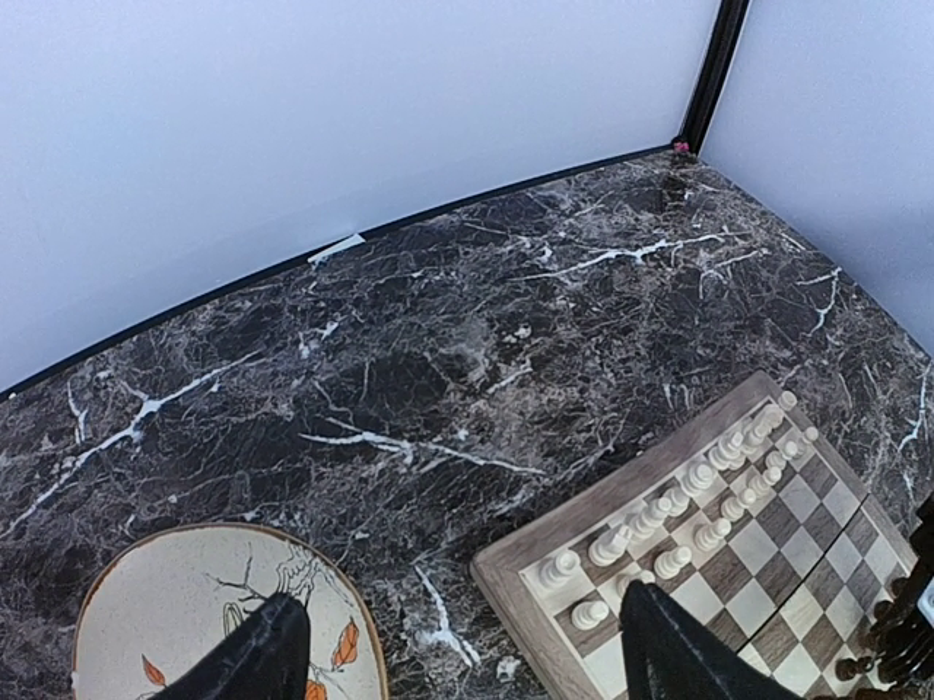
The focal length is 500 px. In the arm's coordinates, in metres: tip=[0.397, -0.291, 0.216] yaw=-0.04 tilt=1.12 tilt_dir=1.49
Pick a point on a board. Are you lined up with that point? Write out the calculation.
Board: at (803, 568)
Where the gripper would land if lowered straight down: (437, 675)
Error right in the picture ≈ 0.244 m
Error up in the picture ≈ 0.037 m
Picture right, in the arm's axes = (cos(yaw), sin(yaw)) = (cos(-0.04), sin(-0.04)) = (0.999, -0.040)
Picture up, in the arm's axes = (-sin(yaw), cos(yaw)) = (0.040, 0.999)
Move = error right · picture right + error up · picture up = 0.244 · (0.999, -0.040) + 0.037 · (0.040, 0.999) = (0.245, 0.027) m
New position = tip + move = (0.397, -0.291) + (0.245, 0.027) = (0.642, -0.264) m
Length of the move = √(0.245² + 0.027²) = 0.246 m
Lined up (within 0.02 m)? 0.246 ≥ 0.02, so no
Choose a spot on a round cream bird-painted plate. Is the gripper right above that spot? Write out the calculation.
Round cream bird-painted plate: at (183, 586)
Where the gripper would land if lowered straight down: (437, 675)
Error right in the picture ≈ -0.157 m
Error up in the picture ≈ 0.037 m
Picture right, in the arm's axes = (cos(yaw), sin(yaw)) = (cos(-0.04), sin(-0.04)) = (0.999, -0.040)
Picture up, in the arm's axes = (-sin(yaw), cos(yaw)) = (0.040, 0.999)
Move = error right · picture right + error up · picture up = -0.157 · (0.999, -0.040) + 0.037 · (0.040, 0.999) = (-0.155, 0.043) m
New position = tip + move = (0.397, -0.291) + (-0.155, 0.043) = (0.242, -0.248) m
Length of the move = √((-0.155)² + 0.043²) = 0.161 m
Lined up (within 0.02 m)? 0.161 ≥ 0.02, so no
